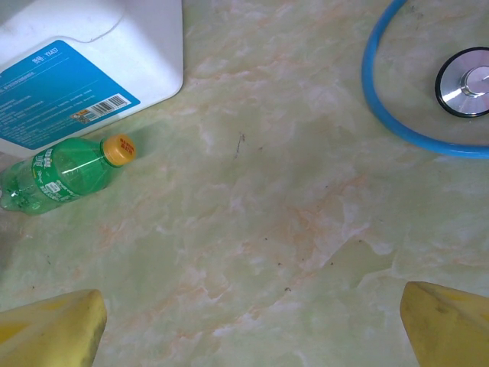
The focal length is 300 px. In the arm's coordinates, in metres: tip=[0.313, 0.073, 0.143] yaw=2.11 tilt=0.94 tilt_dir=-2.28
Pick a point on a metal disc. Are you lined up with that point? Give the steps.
Metal disc: pixel (466, 81)
Going straight down, the gripper lands at: (329, 310)
Gap right in the picture ≈ 0.113 m
Gap up in the picture ≈ 0.135 m
Picture right, in the arm's axes = (cos(yaw), sin(yaw)) = (cos(2.11), sin(2.11)) = (-0.513, 0.858)
Picture up, in the arm's axes = (-sin(yaw), cos(yaw)) = (-0.858, -0.513)
Move = gap right · picture right + gap up · picture up = 0.113 · (-0.513, 0.858) + 0.135 · (-0.858, -0.513) = (-0.174, 0.028) m
New position = tip + move = (0.313, 0.073) + (-0.174, 0.028) = (0.139, 0.101) m
Length of the move = √((-0.174)² + 0.028²) = 0.176 m
Lined up (within 0.02 m)? 0.176 ≥ 0.02, so no
